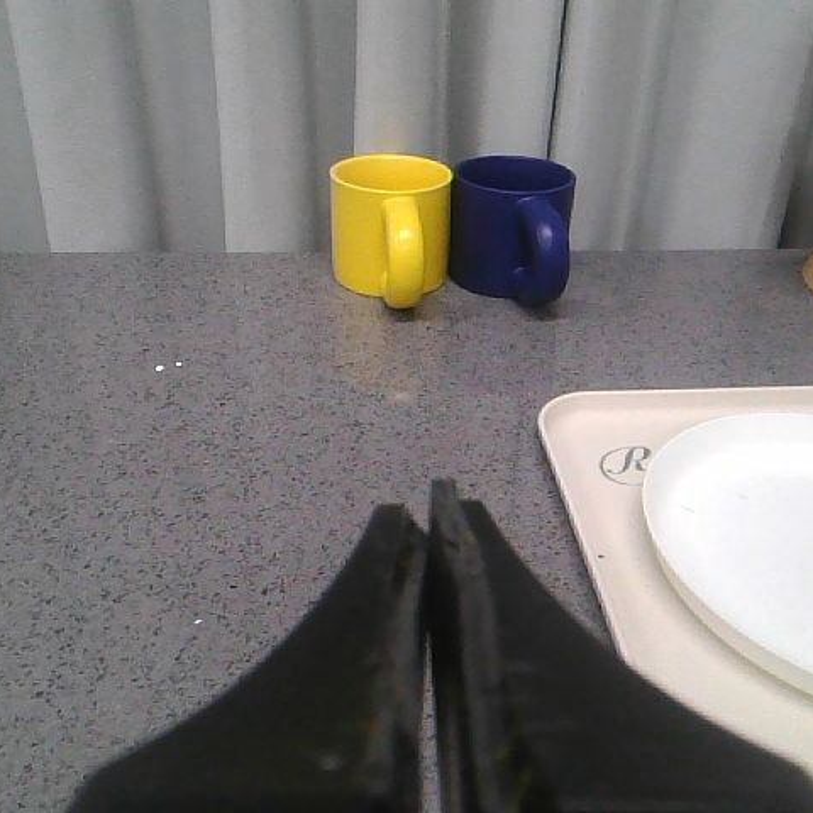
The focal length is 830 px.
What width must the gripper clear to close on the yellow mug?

Approximately 3.3 in.

